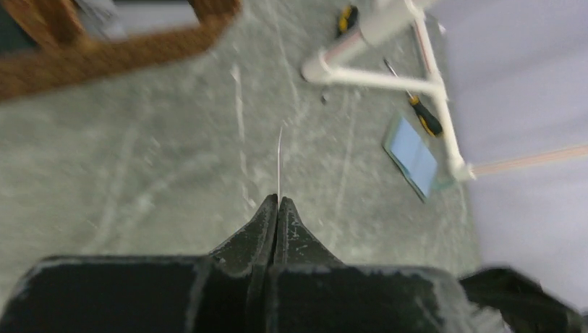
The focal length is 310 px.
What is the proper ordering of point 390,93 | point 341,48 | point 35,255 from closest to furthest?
point 35,255 < point 341,48 < point 390,93

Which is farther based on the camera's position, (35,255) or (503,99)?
(503,99)

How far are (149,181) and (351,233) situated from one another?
294mm

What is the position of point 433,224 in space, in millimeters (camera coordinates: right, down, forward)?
(277, 114, 618)

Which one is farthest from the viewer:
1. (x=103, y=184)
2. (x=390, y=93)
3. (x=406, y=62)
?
(x=406, y=62)

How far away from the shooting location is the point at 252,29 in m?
0.42

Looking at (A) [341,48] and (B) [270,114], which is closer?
(A) [341,48]

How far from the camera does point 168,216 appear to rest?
315mm

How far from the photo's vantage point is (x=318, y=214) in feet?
1.43

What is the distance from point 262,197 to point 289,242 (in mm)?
300

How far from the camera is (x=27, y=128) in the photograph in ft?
0.85

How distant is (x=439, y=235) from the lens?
24.55 inches

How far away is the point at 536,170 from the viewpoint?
0.68m

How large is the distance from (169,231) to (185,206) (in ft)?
0.10

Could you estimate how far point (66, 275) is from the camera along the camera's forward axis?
33mm

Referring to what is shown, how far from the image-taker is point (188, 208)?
329mm

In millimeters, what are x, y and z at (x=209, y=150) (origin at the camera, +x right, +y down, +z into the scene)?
(-96, -18, 354)

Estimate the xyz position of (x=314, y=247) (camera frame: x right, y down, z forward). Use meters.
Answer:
(0.006, 0.022, 0.087)

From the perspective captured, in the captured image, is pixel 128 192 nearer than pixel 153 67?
Yes

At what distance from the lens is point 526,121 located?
0.70 metres

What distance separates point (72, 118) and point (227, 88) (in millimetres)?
165

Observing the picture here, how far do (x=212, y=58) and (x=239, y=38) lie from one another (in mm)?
55

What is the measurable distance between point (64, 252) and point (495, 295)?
0.38 m
